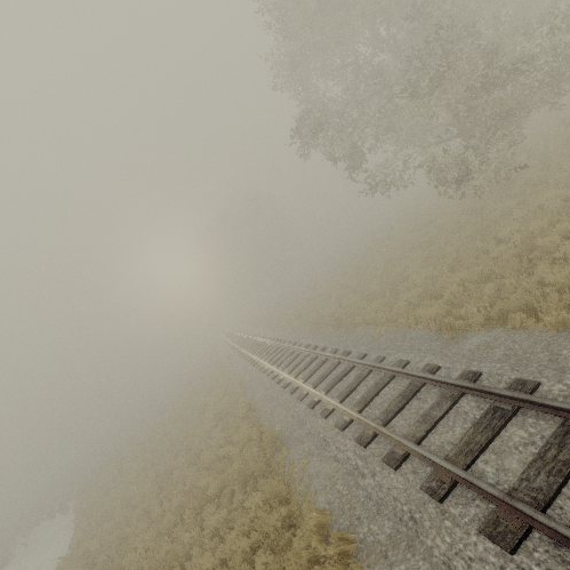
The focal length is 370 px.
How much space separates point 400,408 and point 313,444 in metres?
2.91

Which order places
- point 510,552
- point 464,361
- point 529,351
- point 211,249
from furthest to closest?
point 211,249
point 464,361
point 529,351
point 510,552

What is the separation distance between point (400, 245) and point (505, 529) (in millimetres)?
22014

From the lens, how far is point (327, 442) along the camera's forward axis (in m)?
9.39

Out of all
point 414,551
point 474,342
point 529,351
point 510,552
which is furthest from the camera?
point 474,342

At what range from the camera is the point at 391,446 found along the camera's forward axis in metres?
7.46

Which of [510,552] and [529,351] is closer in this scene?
[510,552]

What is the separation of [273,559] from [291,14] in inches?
898

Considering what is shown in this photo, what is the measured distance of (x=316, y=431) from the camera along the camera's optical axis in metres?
10.2

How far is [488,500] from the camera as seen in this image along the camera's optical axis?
16.9 ft

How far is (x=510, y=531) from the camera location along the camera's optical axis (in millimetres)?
4584

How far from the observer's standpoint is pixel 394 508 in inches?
246

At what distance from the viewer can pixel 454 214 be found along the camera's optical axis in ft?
68.3

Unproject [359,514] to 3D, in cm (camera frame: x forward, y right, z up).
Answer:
(673, 127, -403)

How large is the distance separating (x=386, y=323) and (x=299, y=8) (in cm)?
1664

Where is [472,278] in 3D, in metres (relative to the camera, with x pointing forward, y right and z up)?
(11.74, 5.70, 0.24)

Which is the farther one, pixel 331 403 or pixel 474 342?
pixel 331 403

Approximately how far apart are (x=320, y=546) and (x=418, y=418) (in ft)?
9.80

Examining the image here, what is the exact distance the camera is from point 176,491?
46.6 feet

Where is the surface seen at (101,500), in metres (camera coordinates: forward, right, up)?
(23.18, -11.91, -13.85)

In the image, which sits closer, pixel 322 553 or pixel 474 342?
pixel 322 553

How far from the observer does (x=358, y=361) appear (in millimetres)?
11495
